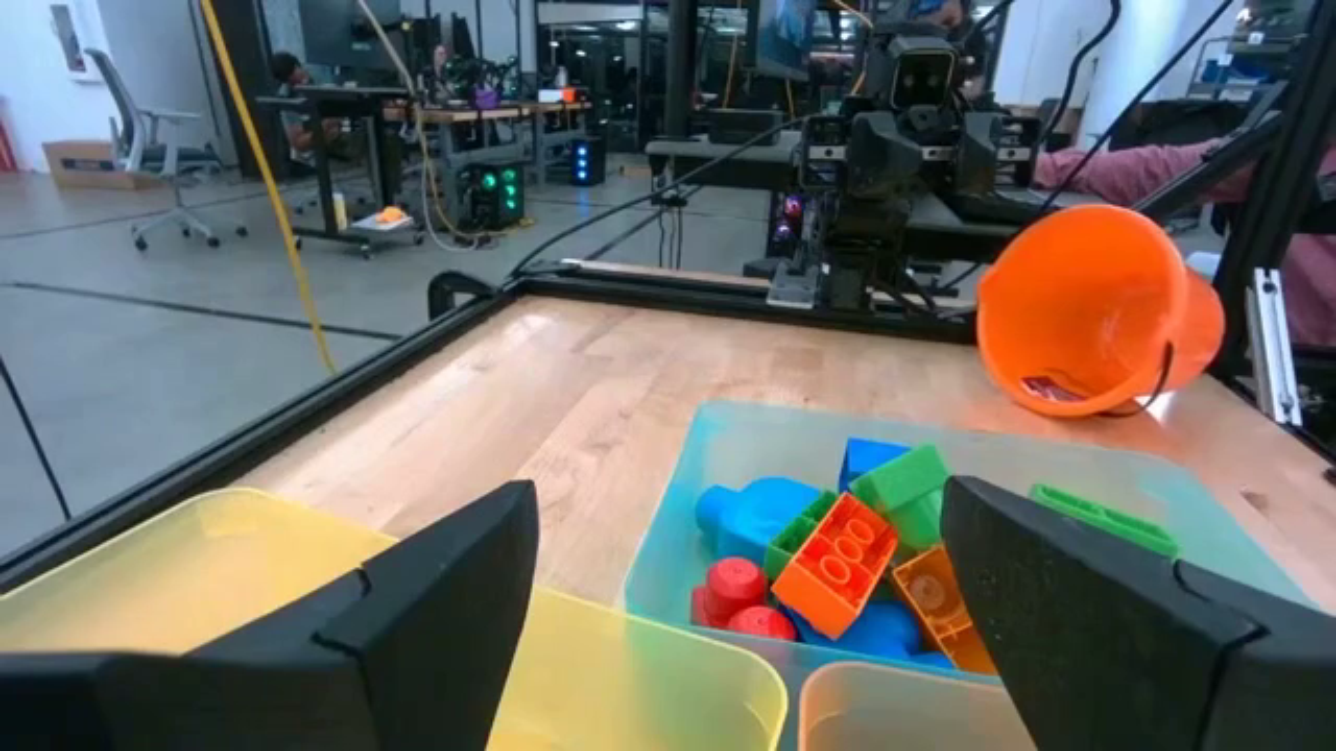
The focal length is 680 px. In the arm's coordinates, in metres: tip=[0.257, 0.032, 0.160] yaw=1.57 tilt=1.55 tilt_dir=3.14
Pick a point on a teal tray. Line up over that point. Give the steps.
Teal tray: at (754, 441)
Where the gripper would land: below the picture
Offset right in the picture: about 0.041 m
Offset up in the picture: about 0.256 m
Picture right, in the arm's axes = (cos(yaw), sin(yaw)) = (cos(1.57), sin(1.57)) = (0.001, 1.000)
Picture up, in the arm's axes = (-sin(yaw), cos(yaw)) = (-1.000, 0.001)
Move = offset right * picture right + offset up * picture up = 0.041 * (0.001, 1.000) + 0.256 * (-1.000, 0.001) = (-0.256, 0.041) m
Target = tip + move = (0.257, 0.032) + (-0.256, 0.041) = (0.001, 0.073) m
Length of the move = sqrt((-0.256)^2 + 0.041^2) = 0.259 m
Lined up already (within 0.02 m)? 0.259 >= 0.02, so no
